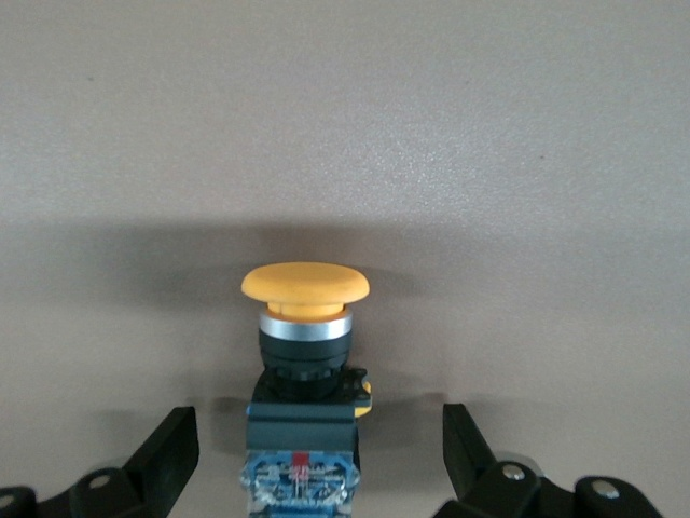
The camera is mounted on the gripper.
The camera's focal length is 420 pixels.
depth of the button near 304,325
I need it in metres.
0.129
Report the point-to-point distance between the spot at 313,108 and the button near 304,325. I need it in metres.
0.072
Give me the range from the camera to the spot at 313,108. I need it in metres.
0.140
Tell me the distance between the camera and the spot at 357,369. I need it in metres.
0.148
Estimate how far from the lens the spot at 549,349 is. I need it in metres.
0.151
